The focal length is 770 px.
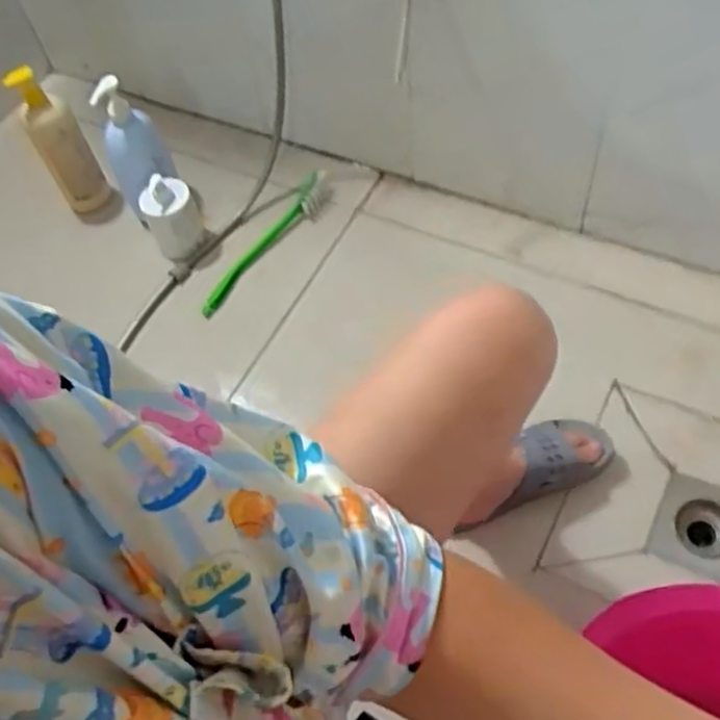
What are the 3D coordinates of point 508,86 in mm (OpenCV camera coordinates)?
(220, -406, 1141)

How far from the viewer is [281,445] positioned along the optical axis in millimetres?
393

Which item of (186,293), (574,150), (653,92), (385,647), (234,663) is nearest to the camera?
(234,663)

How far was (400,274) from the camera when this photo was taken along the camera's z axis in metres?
1.360

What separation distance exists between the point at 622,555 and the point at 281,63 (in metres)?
0.974

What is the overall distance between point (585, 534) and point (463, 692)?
701mm

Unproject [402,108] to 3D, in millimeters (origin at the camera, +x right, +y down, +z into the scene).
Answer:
(70, -416, 1272)

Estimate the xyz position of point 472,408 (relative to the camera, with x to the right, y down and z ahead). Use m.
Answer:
(0.084, 0.036, 0.573)

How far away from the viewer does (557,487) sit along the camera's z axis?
1.028 m

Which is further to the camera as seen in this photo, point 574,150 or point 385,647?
point 574,150

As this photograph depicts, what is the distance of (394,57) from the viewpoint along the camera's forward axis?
1.221m

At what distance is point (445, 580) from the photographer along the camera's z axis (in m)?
0.386

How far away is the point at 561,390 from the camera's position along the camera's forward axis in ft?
3.608

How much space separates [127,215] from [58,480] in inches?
47.85

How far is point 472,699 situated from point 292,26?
1153 millimetres

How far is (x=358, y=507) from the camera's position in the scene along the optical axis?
0.374 meters

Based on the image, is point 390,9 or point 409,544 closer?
point 409,544

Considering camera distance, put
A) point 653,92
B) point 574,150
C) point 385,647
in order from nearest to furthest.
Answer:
1. point 385,647
2. point 653,92
3. point 574,150

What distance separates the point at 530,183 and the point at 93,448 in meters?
1.097

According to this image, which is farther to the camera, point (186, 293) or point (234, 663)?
point (186, 293)

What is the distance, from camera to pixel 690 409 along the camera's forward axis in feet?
3.626

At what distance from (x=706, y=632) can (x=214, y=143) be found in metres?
1.202

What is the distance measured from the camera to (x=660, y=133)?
1.087 m
